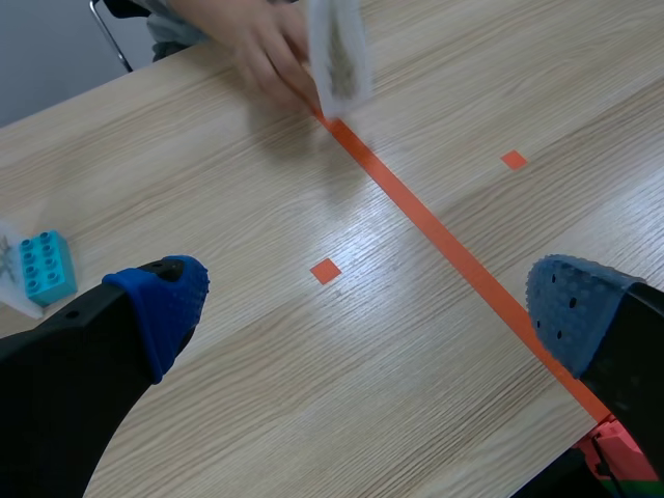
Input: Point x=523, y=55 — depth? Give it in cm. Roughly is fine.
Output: That's 46 cm.
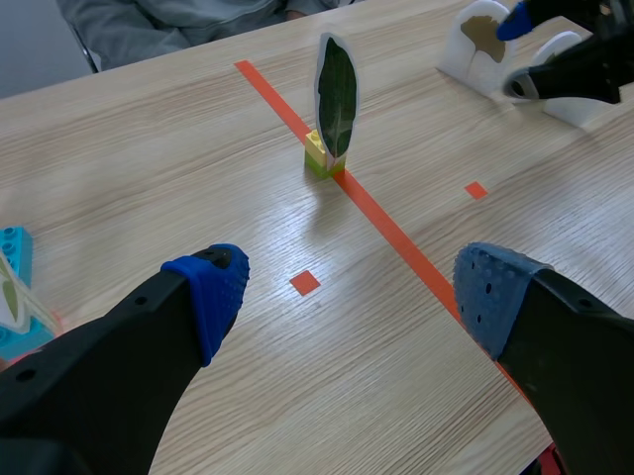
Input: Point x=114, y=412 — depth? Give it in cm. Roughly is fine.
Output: That's 8 cm.
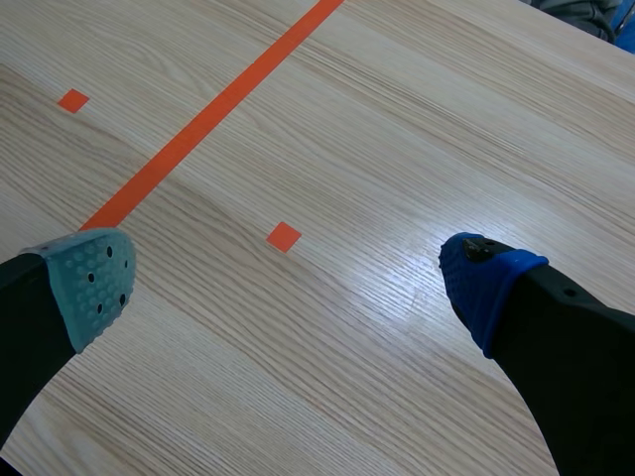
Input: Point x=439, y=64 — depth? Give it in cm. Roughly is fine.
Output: That's 39 cm.
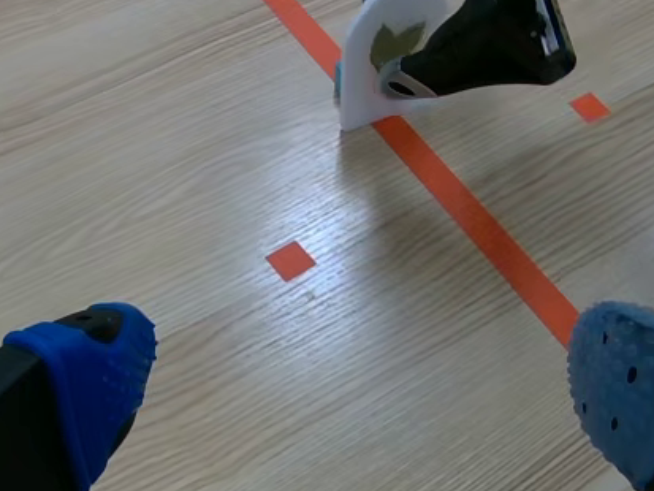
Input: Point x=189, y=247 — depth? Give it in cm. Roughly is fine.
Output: That's 34 cm.
